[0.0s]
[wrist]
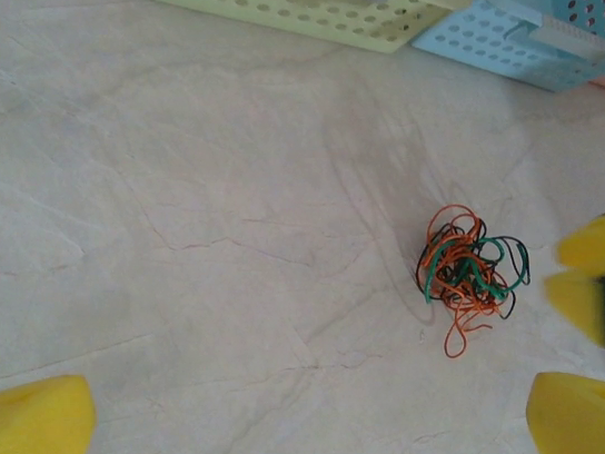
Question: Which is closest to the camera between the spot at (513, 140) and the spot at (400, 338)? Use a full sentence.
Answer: Comparing how far the spot at (513, 140) and the spot at (400, 338) are from the camera, the nearer is the spot at (400, 338).

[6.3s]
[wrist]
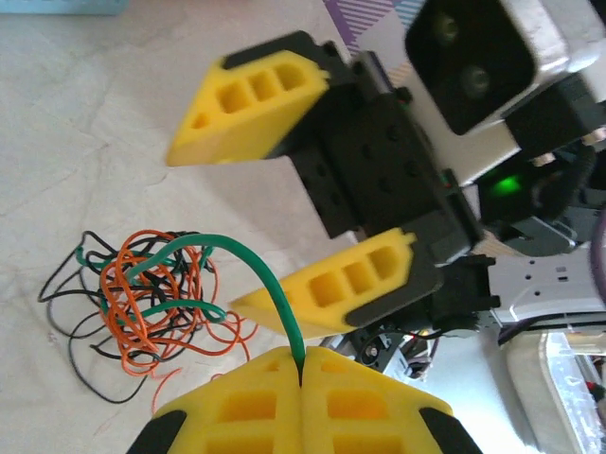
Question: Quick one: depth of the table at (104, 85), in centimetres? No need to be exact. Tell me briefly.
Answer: The depth of the table at (104, 85) is 33 cm.

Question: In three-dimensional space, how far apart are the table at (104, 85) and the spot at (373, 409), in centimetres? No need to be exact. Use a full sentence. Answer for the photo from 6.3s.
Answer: Taking depth into account, the table at (104, 85) and the spot at (373, 409) are 36 cm apart.

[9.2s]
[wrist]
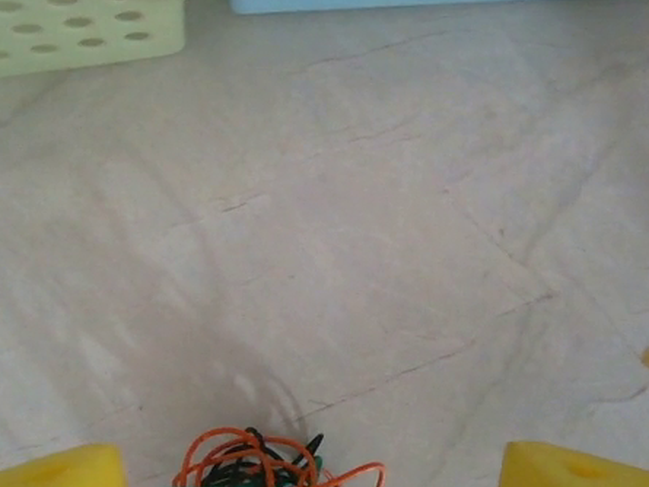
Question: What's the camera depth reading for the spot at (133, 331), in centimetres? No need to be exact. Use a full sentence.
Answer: The spot at (133, 331) lies at roughly 20 cm from the camera.

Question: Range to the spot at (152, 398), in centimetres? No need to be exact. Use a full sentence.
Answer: The spot at (152, 398) has a depth from the camera of 20 cm.

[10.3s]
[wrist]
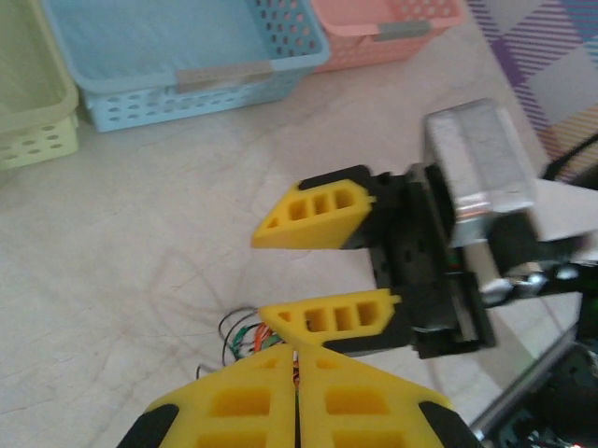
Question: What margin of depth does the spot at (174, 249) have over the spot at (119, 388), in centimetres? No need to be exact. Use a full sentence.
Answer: Depth-wise, the spot at (174, 249) exceeds the spot at (119, 388) by 4 cm.

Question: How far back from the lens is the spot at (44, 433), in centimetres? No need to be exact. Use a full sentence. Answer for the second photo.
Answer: The estimated depth of the spot at (44, 433) from the camera is 24 cm.

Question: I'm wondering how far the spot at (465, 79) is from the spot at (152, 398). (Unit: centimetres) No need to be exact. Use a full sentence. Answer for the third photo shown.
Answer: The spot at (152, 398) and the spot at (465, 79) sit about 17 cm from each other.

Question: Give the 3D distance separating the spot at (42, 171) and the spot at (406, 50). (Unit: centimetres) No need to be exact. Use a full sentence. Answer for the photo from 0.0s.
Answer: The spot at (406, 50) lies at a distance from the spot at (42, 171) of about 29 cm.

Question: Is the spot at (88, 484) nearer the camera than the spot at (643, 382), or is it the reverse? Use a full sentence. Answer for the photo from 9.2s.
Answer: From the camera's viewpoint, the closer of the spot at (88, 484) and the spot at (643, 382) is the spot at (88, 484).

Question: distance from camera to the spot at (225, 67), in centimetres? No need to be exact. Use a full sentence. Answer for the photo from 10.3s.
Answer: Looking through the camera, the spot at (225, 67) is about 28 cm away.

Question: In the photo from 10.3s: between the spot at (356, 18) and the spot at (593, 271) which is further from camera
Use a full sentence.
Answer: Between the spot at (593, 271) and the spot at (356, 18), the one that lies farther from the camera is the spot at (356, 18).

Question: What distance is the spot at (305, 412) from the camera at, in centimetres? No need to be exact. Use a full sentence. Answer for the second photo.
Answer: From the lens, the spot at (305, 412) is about 6 cm away.

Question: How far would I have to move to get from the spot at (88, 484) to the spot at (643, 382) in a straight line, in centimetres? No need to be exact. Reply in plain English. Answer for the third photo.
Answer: Straight-line distance, the spot at (88, 484) to the spot at (643, 382): 22 cm.

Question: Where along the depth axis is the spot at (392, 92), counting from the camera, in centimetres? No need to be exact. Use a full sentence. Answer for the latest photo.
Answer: The z-distance from the camera to the spot at (392, 92) is 46 cm.

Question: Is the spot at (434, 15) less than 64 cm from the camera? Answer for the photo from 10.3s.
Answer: yes

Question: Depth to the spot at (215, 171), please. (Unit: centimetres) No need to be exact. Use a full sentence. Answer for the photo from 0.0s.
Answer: The camera sees the spot at (215, 171) at a depth of 28 cm.

